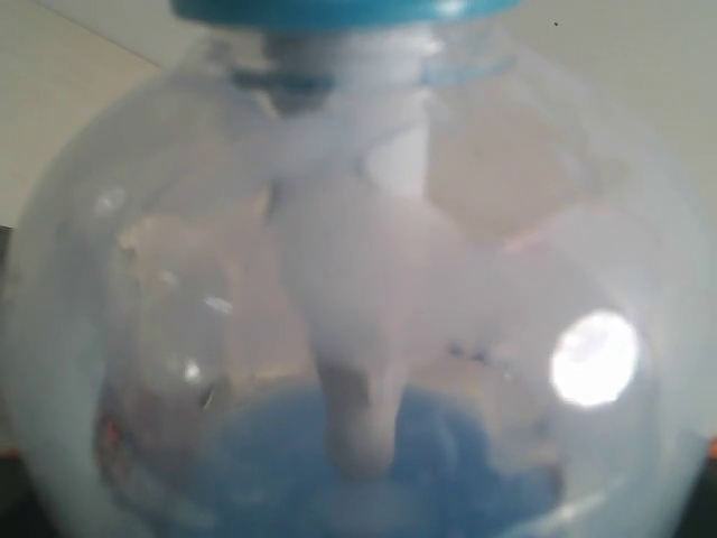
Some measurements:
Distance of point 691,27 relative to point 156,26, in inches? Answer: Roughly 17 in
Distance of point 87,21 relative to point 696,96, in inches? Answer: Roughly 21 in
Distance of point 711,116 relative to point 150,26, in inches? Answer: Roughly 18 in
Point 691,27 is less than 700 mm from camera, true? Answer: Yes
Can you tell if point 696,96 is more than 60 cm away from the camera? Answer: No
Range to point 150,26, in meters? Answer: Roughly 0.51 m
